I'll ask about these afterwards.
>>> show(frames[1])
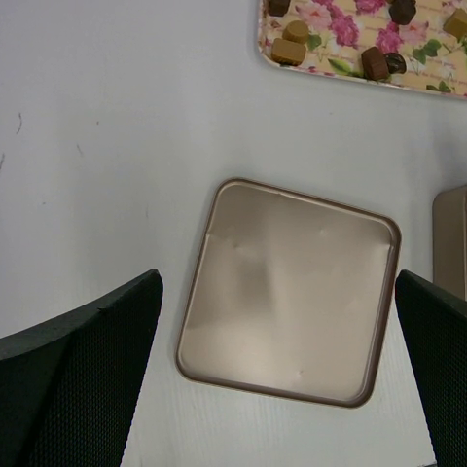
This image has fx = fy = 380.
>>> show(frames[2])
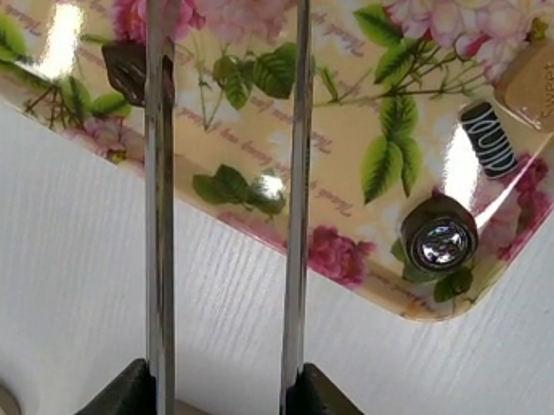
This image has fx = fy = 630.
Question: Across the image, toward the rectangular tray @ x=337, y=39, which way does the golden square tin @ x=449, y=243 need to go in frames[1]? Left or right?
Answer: Left

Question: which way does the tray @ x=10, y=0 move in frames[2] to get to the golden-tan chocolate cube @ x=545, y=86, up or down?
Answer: Down

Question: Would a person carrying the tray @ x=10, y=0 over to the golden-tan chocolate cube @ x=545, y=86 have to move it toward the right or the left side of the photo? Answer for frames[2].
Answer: Right

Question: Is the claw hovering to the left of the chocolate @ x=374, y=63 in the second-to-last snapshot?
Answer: Yes

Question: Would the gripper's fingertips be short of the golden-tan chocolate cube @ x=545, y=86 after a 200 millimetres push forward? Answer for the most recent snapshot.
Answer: No

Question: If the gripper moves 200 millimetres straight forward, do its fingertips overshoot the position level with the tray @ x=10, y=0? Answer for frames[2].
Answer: Yes

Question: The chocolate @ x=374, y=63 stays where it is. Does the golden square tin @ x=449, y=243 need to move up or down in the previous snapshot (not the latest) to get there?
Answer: Up

